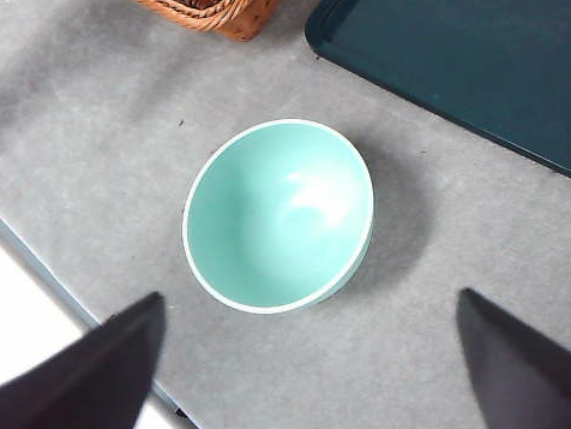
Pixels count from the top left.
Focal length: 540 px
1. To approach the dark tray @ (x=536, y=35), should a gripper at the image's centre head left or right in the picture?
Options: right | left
right
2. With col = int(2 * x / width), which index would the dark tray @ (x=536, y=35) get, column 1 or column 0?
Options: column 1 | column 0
column 1
